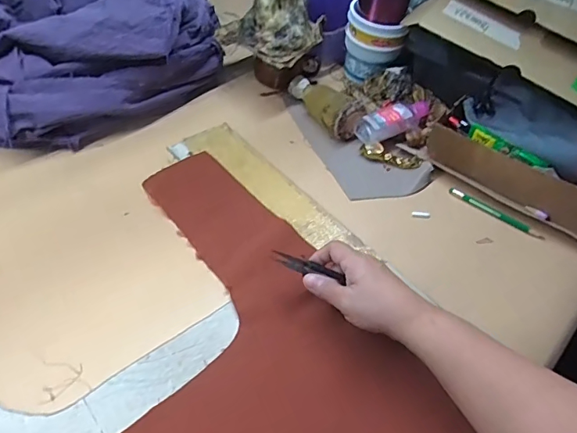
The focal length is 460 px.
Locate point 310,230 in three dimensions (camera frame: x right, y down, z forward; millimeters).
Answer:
(25, 16, 531)

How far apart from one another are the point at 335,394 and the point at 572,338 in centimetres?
31.5

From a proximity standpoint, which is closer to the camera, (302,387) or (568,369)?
(302,387)

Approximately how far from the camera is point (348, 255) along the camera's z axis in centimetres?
41.2

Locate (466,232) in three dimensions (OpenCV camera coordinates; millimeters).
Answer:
(216, 19, 562)

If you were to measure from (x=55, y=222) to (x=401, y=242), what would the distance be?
1.287 ft

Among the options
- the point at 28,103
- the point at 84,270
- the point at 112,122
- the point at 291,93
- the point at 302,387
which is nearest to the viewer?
the point at 302,387

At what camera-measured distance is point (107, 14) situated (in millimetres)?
543

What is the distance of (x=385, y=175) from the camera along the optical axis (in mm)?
612

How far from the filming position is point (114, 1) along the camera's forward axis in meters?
0.55

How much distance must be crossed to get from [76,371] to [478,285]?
1.422 ft

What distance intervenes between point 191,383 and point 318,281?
141mm

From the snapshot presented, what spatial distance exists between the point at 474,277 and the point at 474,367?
229mm

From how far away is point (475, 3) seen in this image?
0.58 m

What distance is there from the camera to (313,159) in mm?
618

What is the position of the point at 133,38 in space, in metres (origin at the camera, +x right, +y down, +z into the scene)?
(-0.187, -0.215, 0.558)

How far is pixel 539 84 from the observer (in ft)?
1.75

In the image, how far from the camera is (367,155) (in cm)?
62.1

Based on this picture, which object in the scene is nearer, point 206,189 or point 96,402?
point 96,402

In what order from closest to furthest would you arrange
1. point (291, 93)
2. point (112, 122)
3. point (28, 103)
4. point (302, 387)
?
1. point (302, 387)
2. point (28, 103)
3. point (112, 122)
4. point (291, 93)

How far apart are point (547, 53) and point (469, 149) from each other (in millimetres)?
140

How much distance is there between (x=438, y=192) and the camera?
1.897 feet

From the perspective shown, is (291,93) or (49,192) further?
(291,93)
